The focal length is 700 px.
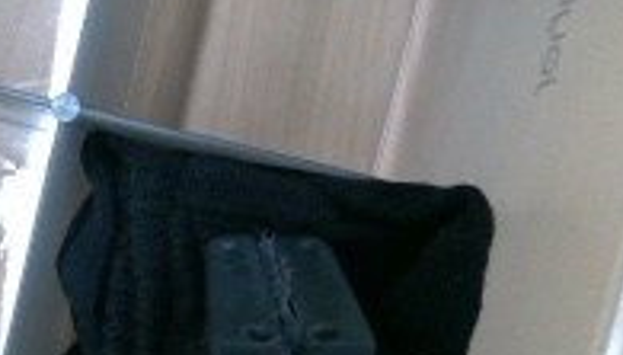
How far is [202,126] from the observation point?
0.141m

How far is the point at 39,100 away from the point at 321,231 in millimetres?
64

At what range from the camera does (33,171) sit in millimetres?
135

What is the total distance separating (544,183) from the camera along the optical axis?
0.093 meters

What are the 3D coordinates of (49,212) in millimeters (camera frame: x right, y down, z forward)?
(-53, 7, 134)

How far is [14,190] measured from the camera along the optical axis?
135 millimetres

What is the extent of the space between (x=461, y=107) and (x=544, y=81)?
2.7cm

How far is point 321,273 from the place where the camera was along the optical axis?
0.294 feet

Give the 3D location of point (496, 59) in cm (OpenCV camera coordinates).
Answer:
(2.8, -1.8, 11.5)

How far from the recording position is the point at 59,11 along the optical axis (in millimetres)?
137

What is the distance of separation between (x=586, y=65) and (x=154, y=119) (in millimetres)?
81

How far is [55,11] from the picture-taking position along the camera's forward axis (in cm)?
13.7

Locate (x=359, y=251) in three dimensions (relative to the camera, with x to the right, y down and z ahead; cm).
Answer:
(0.6, 1.0, 10.0)

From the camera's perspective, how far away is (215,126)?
14.2 cm

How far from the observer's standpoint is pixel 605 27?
86mm
